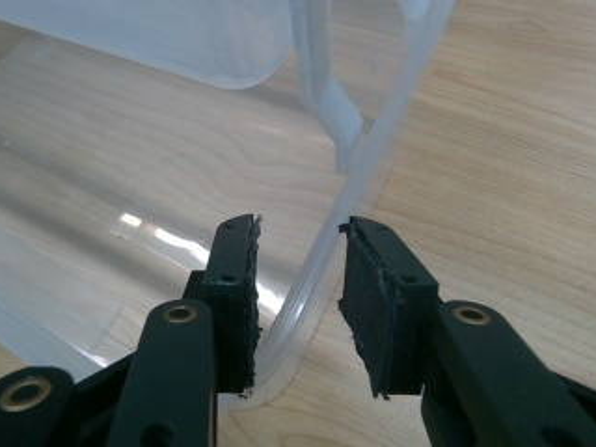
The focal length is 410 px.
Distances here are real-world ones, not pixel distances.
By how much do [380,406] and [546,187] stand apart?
0.14 metres

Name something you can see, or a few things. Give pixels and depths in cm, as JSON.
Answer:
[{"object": "bottom tray", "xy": [103, 231], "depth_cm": 22.0}]

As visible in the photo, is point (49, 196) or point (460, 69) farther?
point (460, 69)

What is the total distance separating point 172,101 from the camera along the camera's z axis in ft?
0.86

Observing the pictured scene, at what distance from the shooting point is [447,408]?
0.07 meters

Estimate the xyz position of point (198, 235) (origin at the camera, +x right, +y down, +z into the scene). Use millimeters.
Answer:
(-54, 7, 216)

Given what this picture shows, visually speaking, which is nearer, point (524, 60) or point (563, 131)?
point (563, 131)

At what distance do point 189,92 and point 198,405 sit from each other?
24.7 centimetres

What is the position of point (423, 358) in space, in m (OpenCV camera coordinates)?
(0.024, 0.026, 0.079)

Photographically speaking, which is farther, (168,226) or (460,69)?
(460,69)

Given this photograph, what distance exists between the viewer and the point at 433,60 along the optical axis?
262 mm

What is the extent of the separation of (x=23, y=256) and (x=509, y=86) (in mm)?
299

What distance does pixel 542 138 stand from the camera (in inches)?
9.06

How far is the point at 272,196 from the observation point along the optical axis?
0.734 feet

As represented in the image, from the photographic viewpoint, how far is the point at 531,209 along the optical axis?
8.33 inches

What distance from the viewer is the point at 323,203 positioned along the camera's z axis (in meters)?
0.22

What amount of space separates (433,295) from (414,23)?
10.04 inches

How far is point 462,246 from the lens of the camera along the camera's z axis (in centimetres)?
20.5
